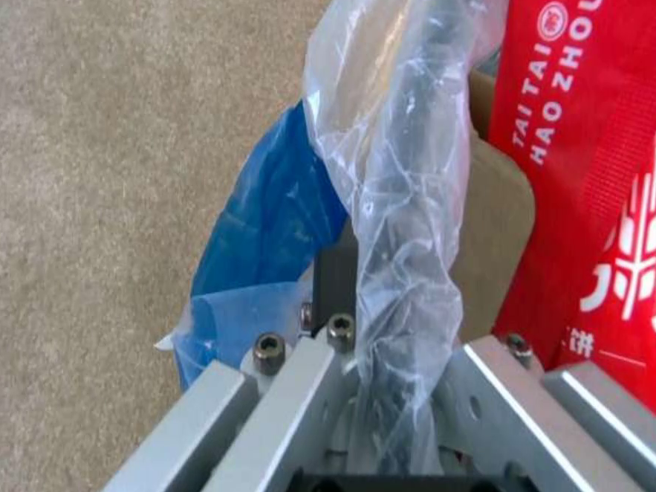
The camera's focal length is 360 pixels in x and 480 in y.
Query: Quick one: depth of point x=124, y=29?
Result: Roughly 476 millimeters.
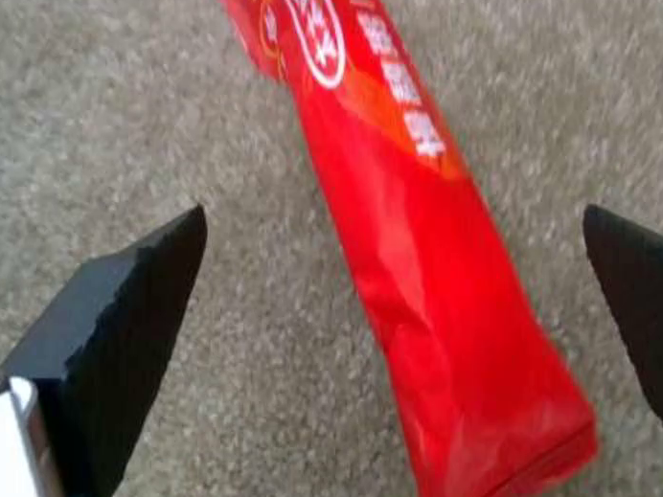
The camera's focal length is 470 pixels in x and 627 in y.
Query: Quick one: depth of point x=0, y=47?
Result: Roughly 198 millimeters.
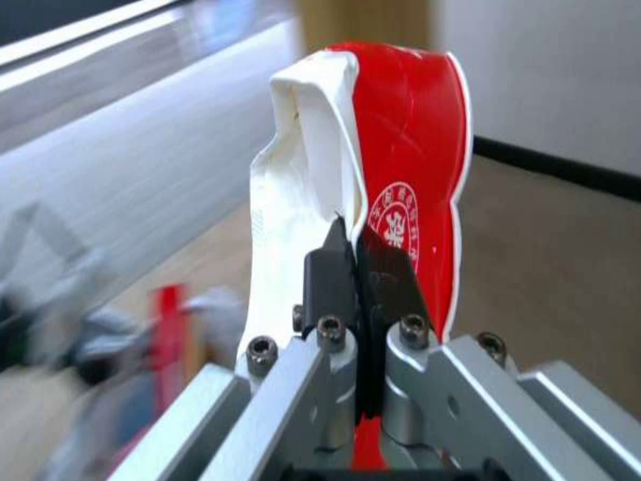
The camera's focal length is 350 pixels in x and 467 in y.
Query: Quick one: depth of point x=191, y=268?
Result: Roughly 1047 millimeters.
